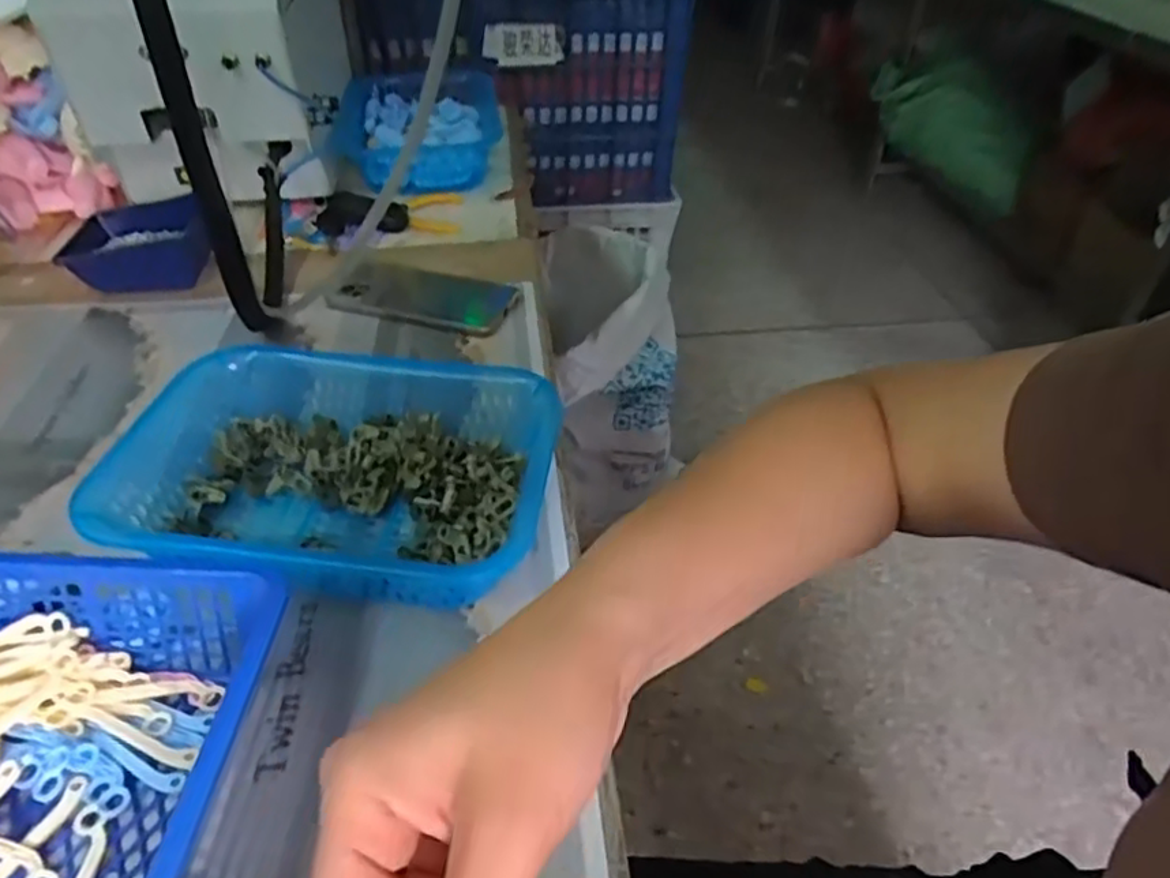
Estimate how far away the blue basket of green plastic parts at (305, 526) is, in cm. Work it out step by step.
Edge pixels: (82, 477), (534, 542)
Physical size ~ 28.6 cm
Size in the image = sqrt((534 - 82)**2 + (542 - 477)**2) = 457 px
Focal length ~ 770 px
Distance from the camera = focal length * physical size / size in the image = 770 * 28.6 / 457 = 48.2 cm
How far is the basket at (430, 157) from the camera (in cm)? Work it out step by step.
Edge pixels: (332, 131), (502, 131)
Physical size ~ 20.9 cm
Size in the image = 502 - 332 = 170 px
Distance from the camera = focal length * physical size / size in the image = 770 * 20.9 / 170 = 94.7 cm
